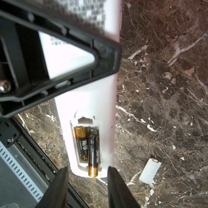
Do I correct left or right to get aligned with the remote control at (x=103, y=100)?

From what I can see, right.

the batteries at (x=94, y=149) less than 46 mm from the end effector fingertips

yep

